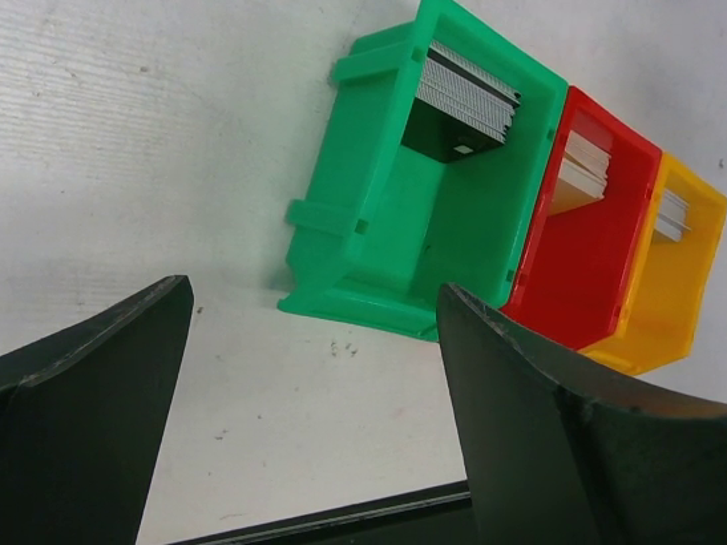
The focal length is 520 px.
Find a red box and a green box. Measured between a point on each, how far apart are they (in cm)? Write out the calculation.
Red box: at (573, 275), depth ≈ 40.3 cm
Green box: at (395, 222), depth ≈ 35.9 cm
Gap across the image ≈ 15.0 cm
Depth gap = 40.3 − 35.9 = 4.4 cm
Total distance = √(gap across the image² + depth gap²) = √(15.0² + 4.4²) = 15.6 cm
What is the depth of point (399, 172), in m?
0.356
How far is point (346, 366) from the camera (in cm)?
35.5
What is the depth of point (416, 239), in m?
0.370
